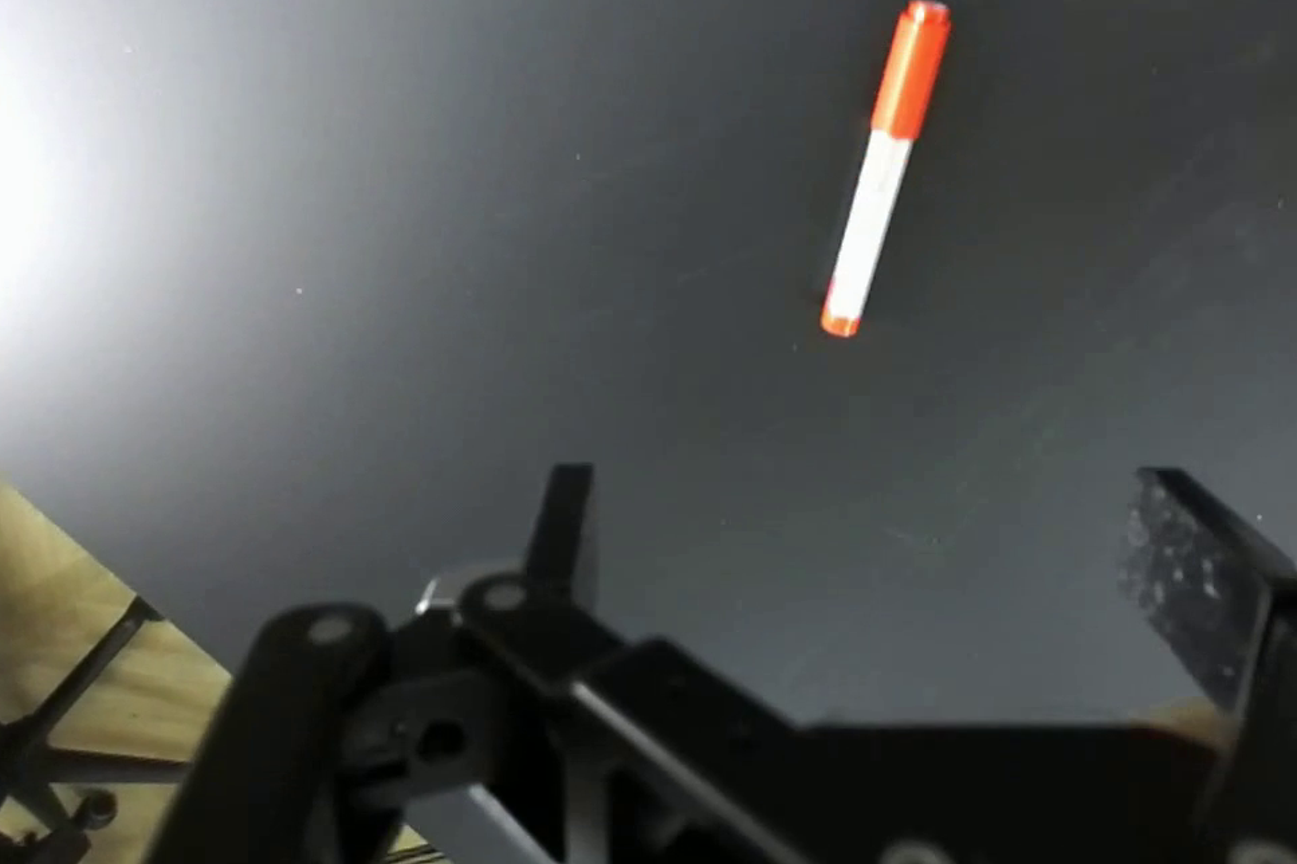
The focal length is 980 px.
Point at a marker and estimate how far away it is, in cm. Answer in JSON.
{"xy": [924, 24], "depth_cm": 35.7}
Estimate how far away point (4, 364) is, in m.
0.454
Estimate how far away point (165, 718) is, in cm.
180.2
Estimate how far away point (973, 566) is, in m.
0.528
